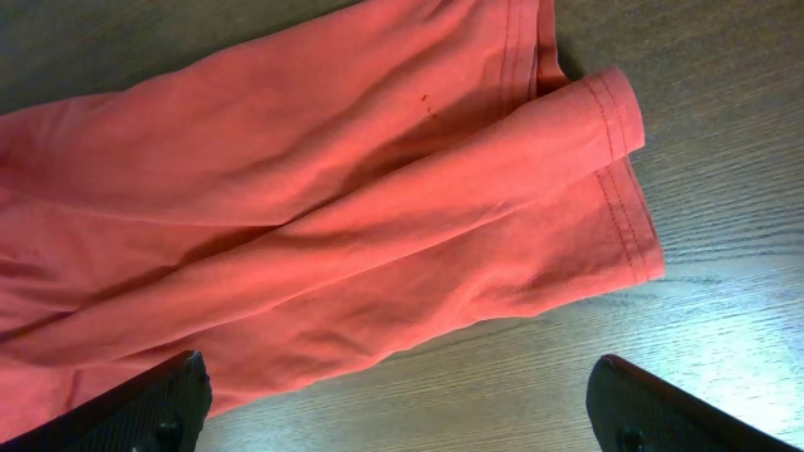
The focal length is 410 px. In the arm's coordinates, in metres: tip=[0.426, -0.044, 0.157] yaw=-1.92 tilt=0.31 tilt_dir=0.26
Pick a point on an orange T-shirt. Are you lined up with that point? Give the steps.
Orange T-shirt: at (347, 192)
Spot straight below the gripper: (446, 237)
Offset right in the picture: about -0.062 m
Offset up in the picture: about 0.025 m
Picture right, in the arm's axes = (cos(yaw), sin(yaw)) = (cos(-1.92), sin(-1.92)) = (-0.342, -0.940)
Picture up, in the arm's axes = (-sin(yaw), cos(yaw)) = (0.940, -0.342)
Move = offset right * picture right + offset up * picture up = -0.062 * (-0.342, -0.940) + 0.025 * (0.940, -0.342) = (0.045, 0.050) m
New position = tip + move = (0.426, -0.044) + (0.045, 0.050) = (0.471, 0.006) m
Length of the move = sqrt(0.045^2 + 0.050^2) = 0.067 m
Lined up (within 0.02 m)? 0.067 >= 0.02, so no
